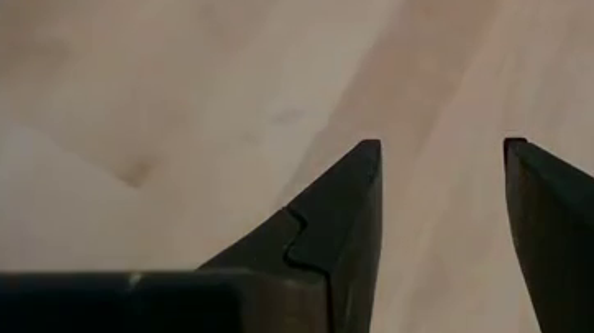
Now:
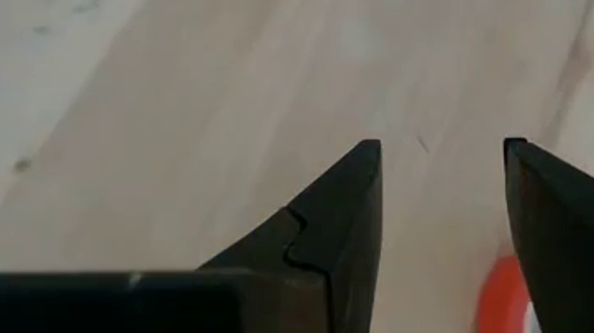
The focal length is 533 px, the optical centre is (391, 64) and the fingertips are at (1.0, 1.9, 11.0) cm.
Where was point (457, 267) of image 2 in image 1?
out of view
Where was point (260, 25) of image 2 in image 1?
[425, 135]
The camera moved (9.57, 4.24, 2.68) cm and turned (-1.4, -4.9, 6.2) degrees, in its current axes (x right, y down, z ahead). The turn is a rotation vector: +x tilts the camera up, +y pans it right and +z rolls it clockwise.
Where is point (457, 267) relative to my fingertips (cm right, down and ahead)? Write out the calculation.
Same point in image 1: out of view, so can't triangulate
Estimated depth ~ 23.1 cm
Right of the camera = (x - centre x) * depth / focal length = (457 - 391) * 23.1 / 533 = 2.9 cm
Down from the camera = (y - centre y) * depth / focal length = (267 - 64) * 23.1 / 533 = 8.8 cm
Offset = (right, down, depth) - fingertips = (2.9, 8.8, 23.1) - (1.0, 1.9, 11.0) = (1.9, 6.9, 12.1) cm
Would closing now pinch that exact spot? no
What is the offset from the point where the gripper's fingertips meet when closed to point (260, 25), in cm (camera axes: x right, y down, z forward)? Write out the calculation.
Same point in image 1: (425, 135)
Lens distortion: small
Without the rotation = (425, 135) rotated by (1.4, 4.9, -6.2) degrees = (478, 116)
Disparity in x = 478 - 260 = 218 px
Pixels from centre = 478 - 391 = 87 px
Depth = (focal length * move right - pixels from centre * move ahead) / disparity = (533 * 9.57 - 87 * 2.68) / 218 = (5100.81 - 233.16) / 218 = 4867.65 / 218 = 22.3 cm
Right of the camera = (x - centre x) * depth / focal length = (260 - 391) * 22.3 / 533 = -5.5 cm
Down from the camera = (y - centre y) * depth / focal length = (25 - 64) * 22.3 / 533 = -1.6 cm
Offset = (right, down, depth) - fingertips = (-5.5, -1.6, 22.3) - (1.0, 1.9, 11.0) = (-6.5, -3.5, 11.3) cm
Would closing now pinch that exact spot? no
